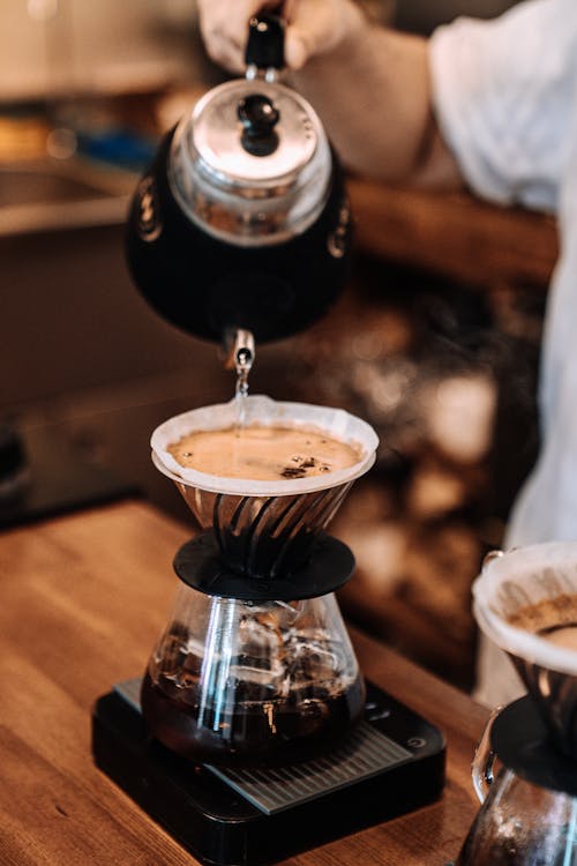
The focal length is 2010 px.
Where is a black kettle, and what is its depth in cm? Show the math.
Location: (242, 209)
Edges: (222, 341), (270, 15)
Apparent size = sqrt((270 - 222)^2 + (341 - 15)^2) = 330 px
True size ≈ 19.9 cm
Distance = focal length * true size / apparent size = 2010 * 19.9 / 330 = 121.2 cm
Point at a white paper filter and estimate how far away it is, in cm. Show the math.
Location: (268, 418)
Edges: (152, 446), (376, 441)
Apparent size = sqrt((376 - 152)^2 + (446 - 441)^2) = 224 px
True size ≈ 12.4 cm
Distance = focal length * true size / apparent size = 2010 * 12.4 / 224 = 111.3 cm
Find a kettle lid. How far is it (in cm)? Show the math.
Location: (254, 134)
Edges: (188, 132), (324, 136)
Apparent size = sqrt((324 - 188)^2 + (136 - 132)^2) = 136 px
True size ≈ 8.0 cm
Distance = focal length * true size / apparent size = 2010 * 8.0 / 136 = 118.2 cm
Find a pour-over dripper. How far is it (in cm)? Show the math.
Location: (264, 505)
Edges: (179, 489), (371, 465)
Apparent size = sqrt((371 - 179)^2 + (489 - 465)^2) = 193 px
True size ≈ 10.3 cm
Distance = focal length * true size / apparent size = 2010 * 10.3 / 193 = 107.3 cm
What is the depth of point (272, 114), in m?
1.176
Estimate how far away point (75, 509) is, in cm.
153.4
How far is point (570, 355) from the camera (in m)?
1.610
